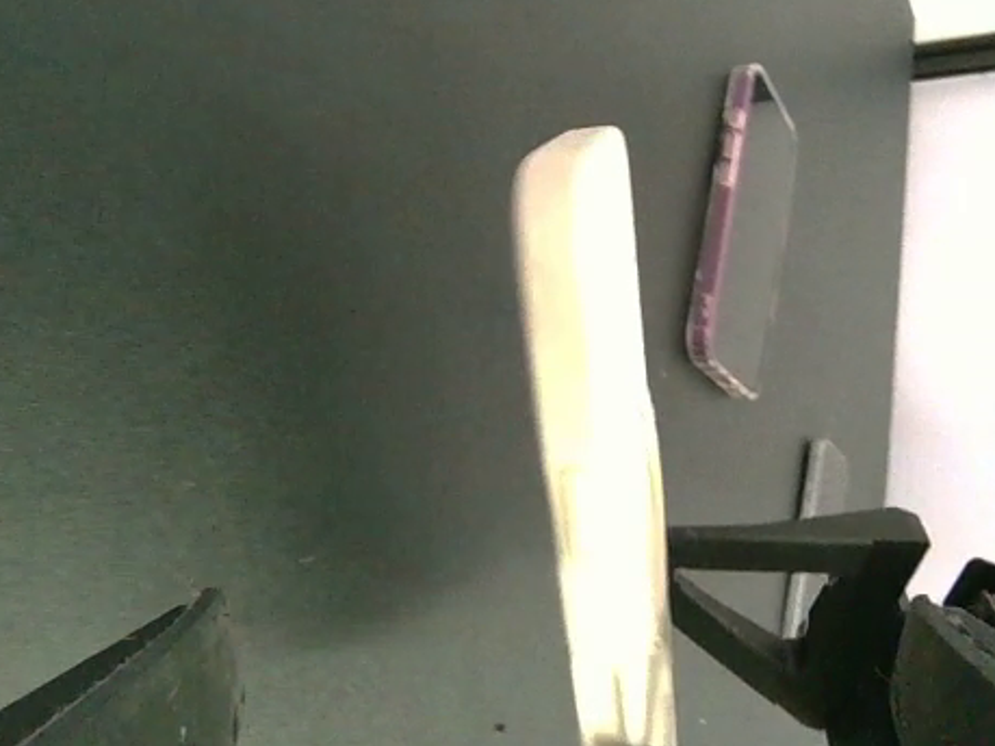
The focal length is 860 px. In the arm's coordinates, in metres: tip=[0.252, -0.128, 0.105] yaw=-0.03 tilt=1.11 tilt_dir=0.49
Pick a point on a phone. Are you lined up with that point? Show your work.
Phone: pixel (740, 274)
Going straight down, the gripper lands at: (75, 553)
Error right in the picture ~ 0.292 m
Error up in the picture ~ 0.077 m
Picture right, in the arm's axes = (cos(yaw), sin(yaw)) = (cos(-0.03), sin(-0.03)) = (1.000, -0.030)
Picture up, in the arm's axes = (-sin(yaw), cos(yaw)) = (0.030, 1.000)
Move = error right * picture right + error up * picture up = 0.292 * (1.000, -0.030) + 0.077 * (0.030, 1.000) = (0.294, 0.068) m
New position = tip + move = (0.252, -0.128) + (0.294, 0.068) = (0.546, -0.060) m
Length of the move = sqrt(0.294**2 + 0.068**2) = 0.302 m
Lined up (within 0.02 m)? 0.302 >= 0.02, so no
